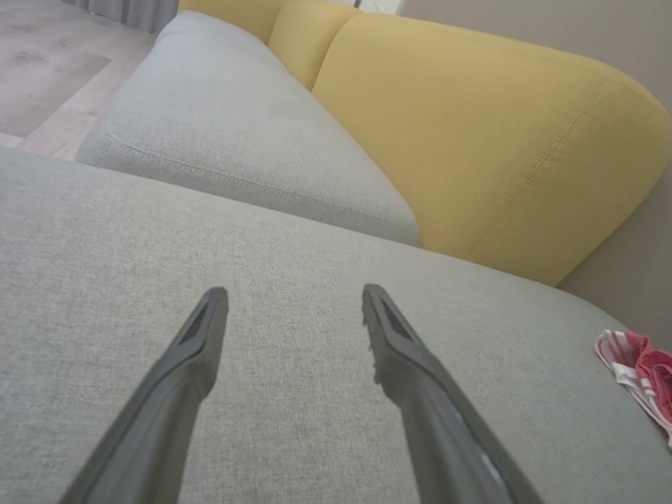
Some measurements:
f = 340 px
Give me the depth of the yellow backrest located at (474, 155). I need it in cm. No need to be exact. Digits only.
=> 65
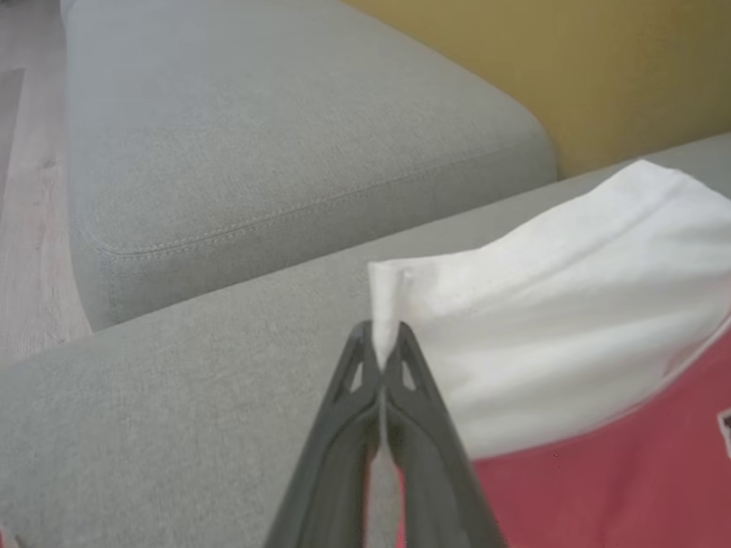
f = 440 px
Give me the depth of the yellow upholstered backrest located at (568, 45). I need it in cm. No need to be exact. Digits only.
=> 54
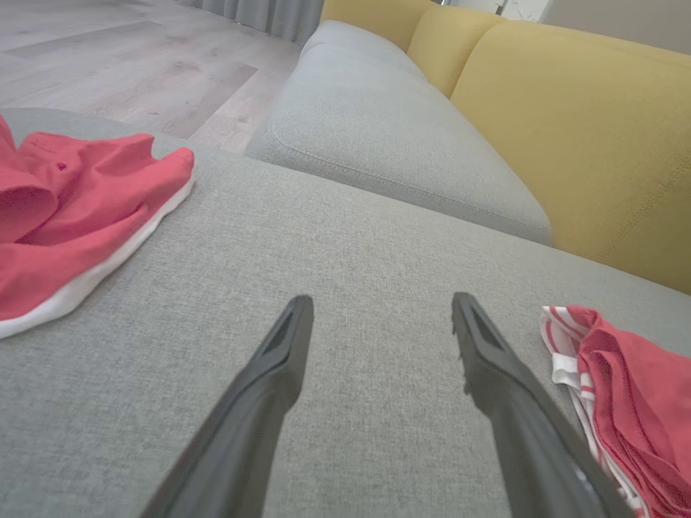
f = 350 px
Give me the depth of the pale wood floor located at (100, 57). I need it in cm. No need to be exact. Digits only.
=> 150
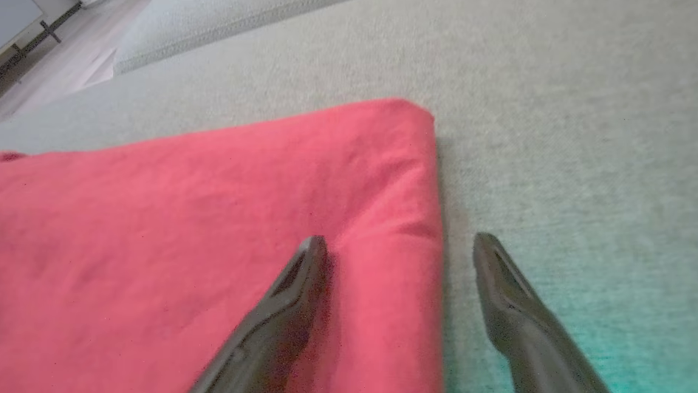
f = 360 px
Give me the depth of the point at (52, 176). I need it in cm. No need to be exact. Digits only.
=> 14
